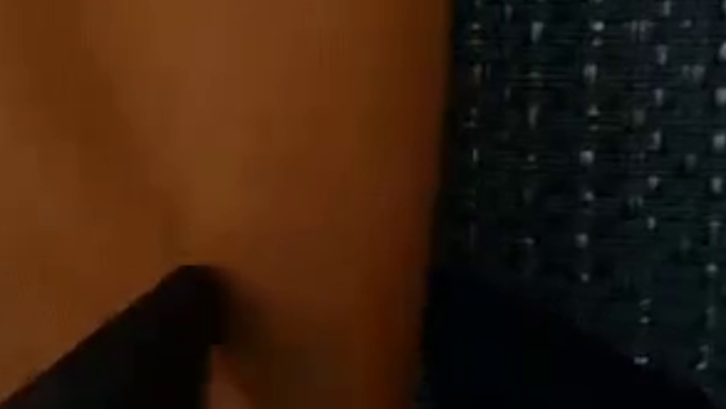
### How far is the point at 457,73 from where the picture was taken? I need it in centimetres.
Approximately 10.5 centimetres.

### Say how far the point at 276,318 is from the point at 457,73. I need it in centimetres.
Just about 4.0 centimetres.

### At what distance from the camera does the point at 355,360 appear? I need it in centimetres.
About 10.6 centimetres from the camera.

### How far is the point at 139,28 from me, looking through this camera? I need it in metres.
Roughly 0.109 metres.

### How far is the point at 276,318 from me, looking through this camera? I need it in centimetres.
That's 10.9 centimetres.

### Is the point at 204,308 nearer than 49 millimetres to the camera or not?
No

